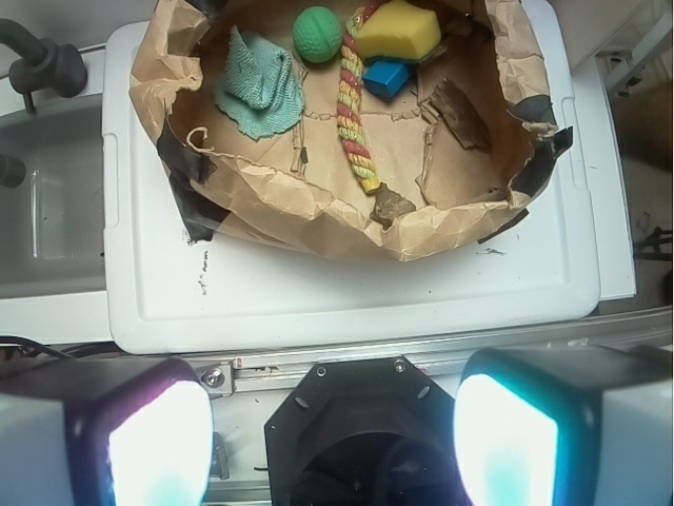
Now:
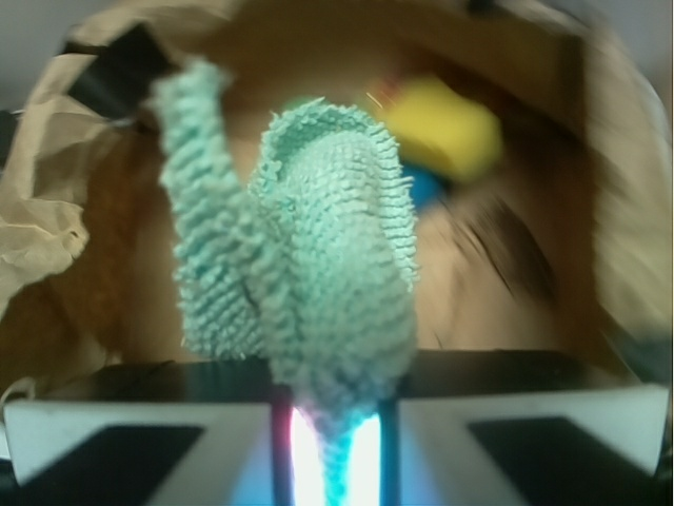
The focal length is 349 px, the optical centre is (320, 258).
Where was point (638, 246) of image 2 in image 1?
[517, 59]
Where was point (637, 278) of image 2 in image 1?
[518, 76]
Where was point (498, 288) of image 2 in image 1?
[454, 142]
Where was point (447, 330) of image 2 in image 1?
[421, 174]
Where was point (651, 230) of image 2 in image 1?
[524, 50]
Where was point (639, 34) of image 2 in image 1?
out of view
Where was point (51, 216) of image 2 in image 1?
[179, 66]
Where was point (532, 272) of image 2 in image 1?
[475, 129]
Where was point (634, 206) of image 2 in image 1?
[514, 40]
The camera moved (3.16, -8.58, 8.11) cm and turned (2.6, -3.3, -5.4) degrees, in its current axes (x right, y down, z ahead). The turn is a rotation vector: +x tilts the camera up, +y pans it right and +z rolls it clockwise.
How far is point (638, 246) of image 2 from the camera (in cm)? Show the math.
In image 1: (517, 59)
Lens distortion: too large to triangulate
Estimated depth ≈ 9.7 cm
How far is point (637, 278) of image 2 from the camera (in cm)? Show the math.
In image 1: (518, 76)
Lens distortion: too large to triangulate
Estimated depth ≈ 9.6 cm
